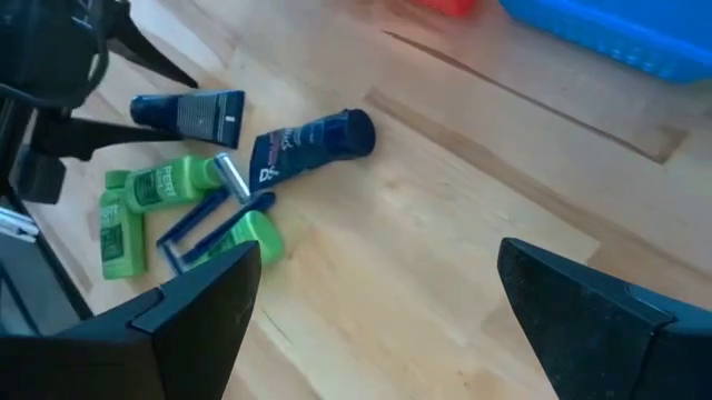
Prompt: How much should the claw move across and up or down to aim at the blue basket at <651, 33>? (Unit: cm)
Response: Aligning the claw with the blue basket at <651, 33> in the gripper frame takes 9.1 cm right and 6.6 cm up.

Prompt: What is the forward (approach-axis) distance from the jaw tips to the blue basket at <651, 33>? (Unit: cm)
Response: Projected onto the approach axis, the distance from the fingertips to the blue basket at <651, 33> comes to 3.9 cm.

